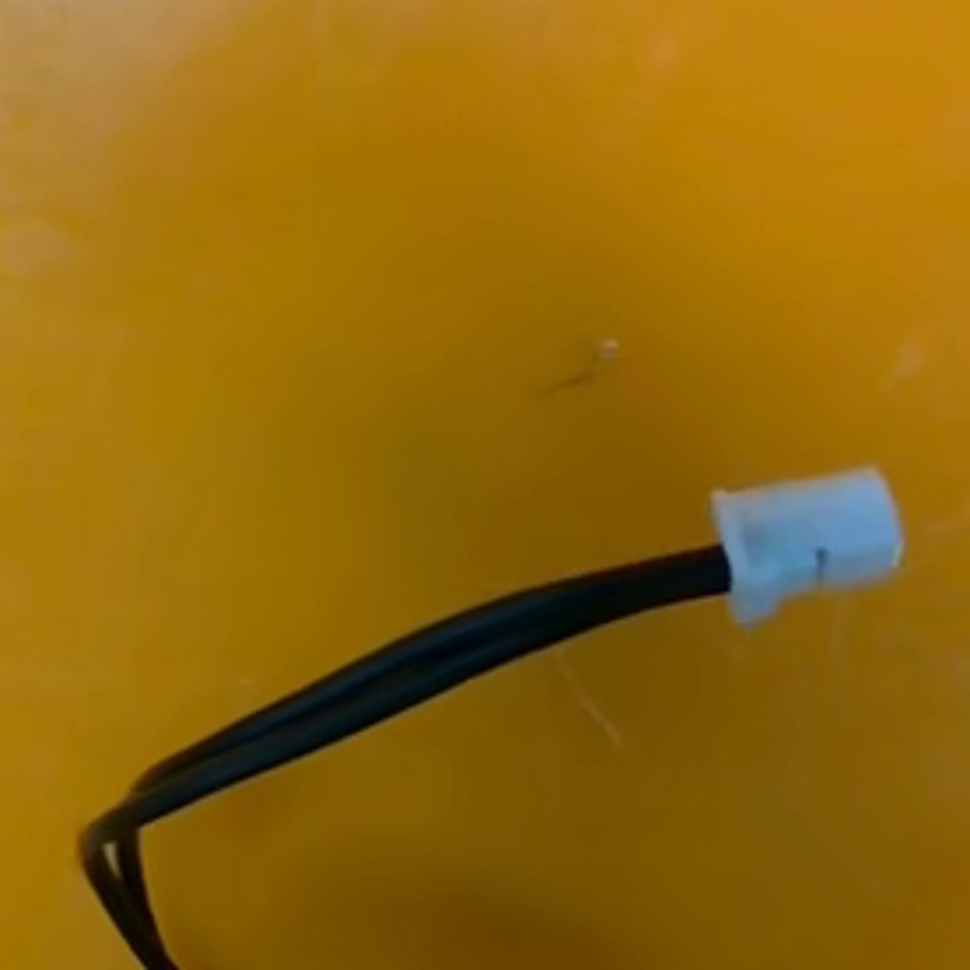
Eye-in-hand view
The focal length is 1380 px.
> How far away does the black lead at (414, 684) sit from the point where this was shot?
About 10.2cm.
> Please tell me how long the white plug at (803, 541) is.
About 1.3cm.
> The white plug at (803, 541) — depth?
About 10.2cm.
